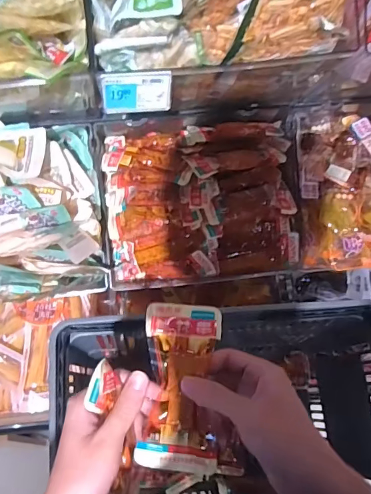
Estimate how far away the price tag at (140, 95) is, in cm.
46.0
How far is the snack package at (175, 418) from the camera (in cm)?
36.3
